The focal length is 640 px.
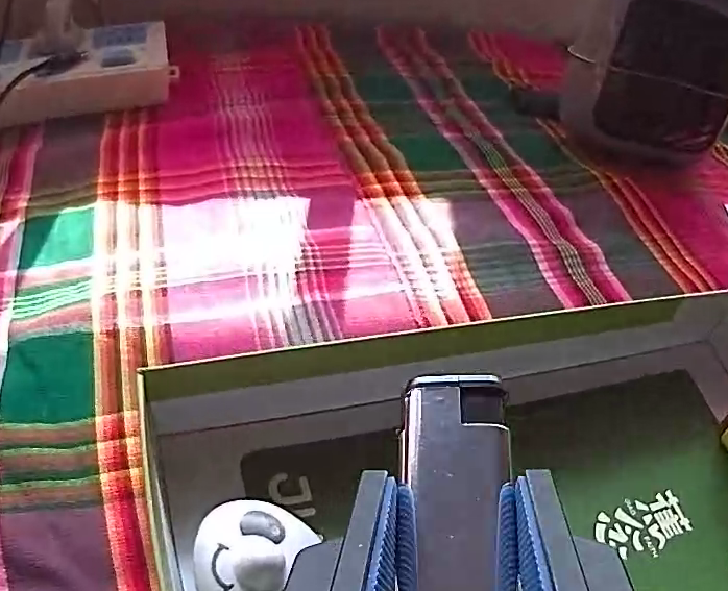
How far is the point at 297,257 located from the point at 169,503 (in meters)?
0.122

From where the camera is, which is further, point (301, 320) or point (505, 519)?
point (301, 320)

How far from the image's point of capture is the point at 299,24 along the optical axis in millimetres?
458

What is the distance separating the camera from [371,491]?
11.1cm

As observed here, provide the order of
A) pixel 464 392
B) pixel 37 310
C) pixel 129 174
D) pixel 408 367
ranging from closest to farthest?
pixel 464 392
pixel 408 367
pixel 37 310
pixel 129 174

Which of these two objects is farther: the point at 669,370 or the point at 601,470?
the point at 669,370

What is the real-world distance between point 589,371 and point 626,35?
208mm

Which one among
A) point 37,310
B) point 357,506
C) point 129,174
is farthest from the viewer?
point 129,174

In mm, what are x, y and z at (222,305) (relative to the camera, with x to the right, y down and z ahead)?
(-56, 4, 248)

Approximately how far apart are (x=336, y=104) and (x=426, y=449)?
295 mm

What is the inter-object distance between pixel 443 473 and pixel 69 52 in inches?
13.54

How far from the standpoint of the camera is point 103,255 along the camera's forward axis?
25.9 centimetres

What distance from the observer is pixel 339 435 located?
21.3 centimetres

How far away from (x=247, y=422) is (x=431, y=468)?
3.97 inches

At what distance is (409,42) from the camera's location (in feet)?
1.529

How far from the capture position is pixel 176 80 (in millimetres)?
378

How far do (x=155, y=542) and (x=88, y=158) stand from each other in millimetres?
229

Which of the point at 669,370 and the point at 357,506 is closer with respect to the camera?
the point at 357,506

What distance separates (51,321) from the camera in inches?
9.06

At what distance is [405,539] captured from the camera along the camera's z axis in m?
0.113

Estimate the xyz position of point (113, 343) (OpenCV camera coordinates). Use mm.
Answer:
(-95, 17, 229)

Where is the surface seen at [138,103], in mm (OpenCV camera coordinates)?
(-134, -111, 348)

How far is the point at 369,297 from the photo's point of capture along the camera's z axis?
10.38 inches
